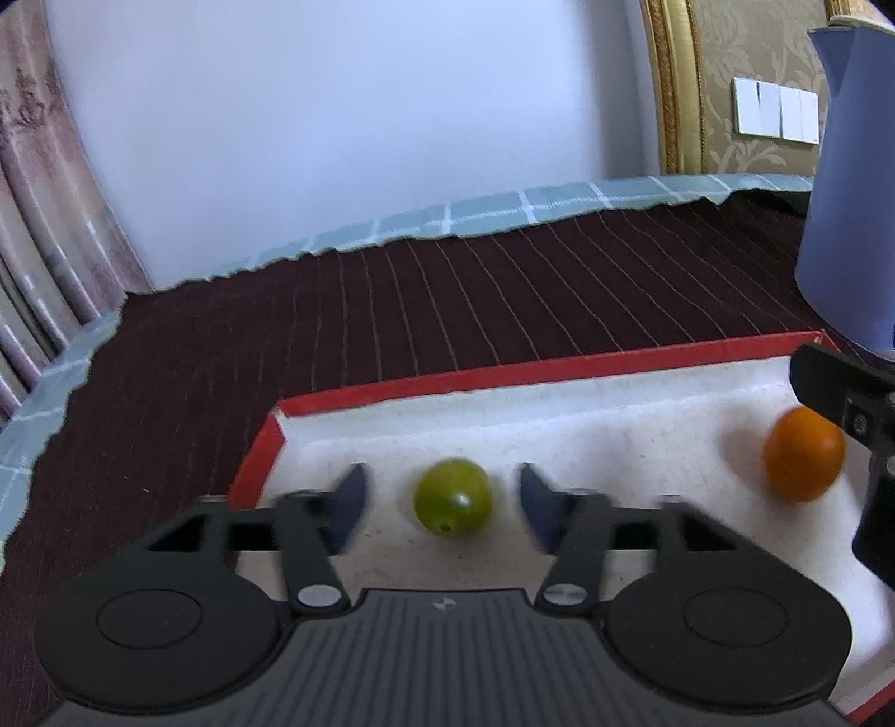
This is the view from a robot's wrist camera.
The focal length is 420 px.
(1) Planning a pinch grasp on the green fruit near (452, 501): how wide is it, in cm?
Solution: 3.2 centimeters
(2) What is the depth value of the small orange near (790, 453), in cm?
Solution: 13.2 centimeters
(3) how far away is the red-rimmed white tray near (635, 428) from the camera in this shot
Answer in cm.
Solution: 19.2 centimeters
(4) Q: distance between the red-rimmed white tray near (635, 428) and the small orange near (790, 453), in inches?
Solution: 3.2 inches
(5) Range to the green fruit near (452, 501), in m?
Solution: 0.162 meters
